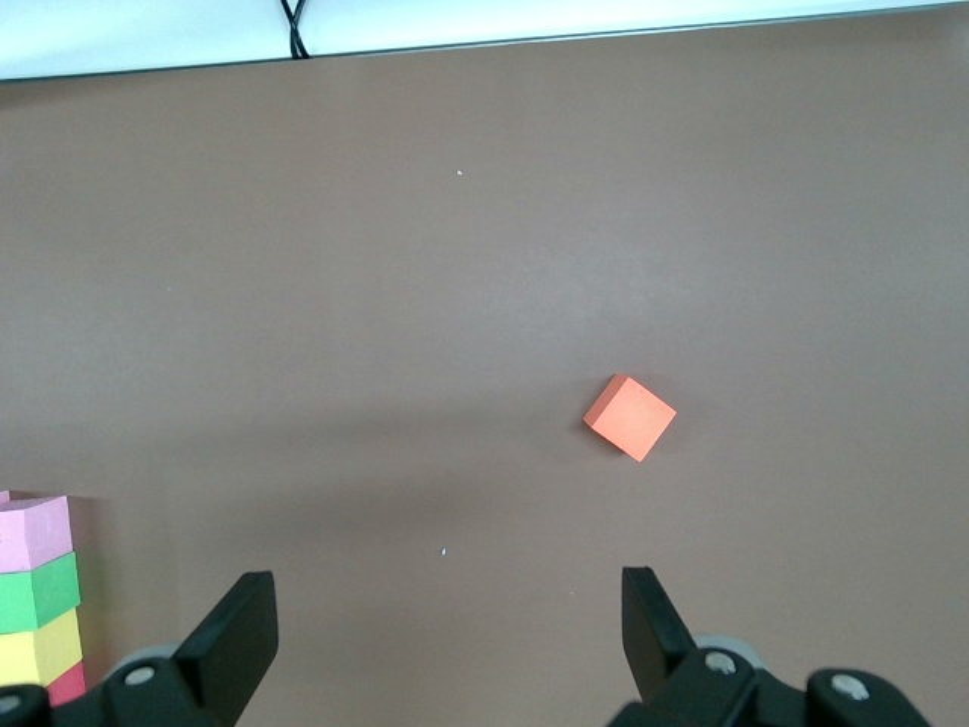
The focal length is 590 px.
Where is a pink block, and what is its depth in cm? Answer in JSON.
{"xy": [35, 526], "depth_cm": 59.4}
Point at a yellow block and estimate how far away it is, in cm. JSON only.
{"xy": [35, 658], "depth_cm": 58.8}
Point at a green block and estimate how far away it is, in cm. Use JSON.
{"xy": [41, 594], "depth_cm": 59.6}
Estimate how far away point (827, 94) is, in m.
0.614
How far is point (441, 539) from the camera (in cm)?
63.7
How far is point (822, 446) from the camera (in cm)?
62.7
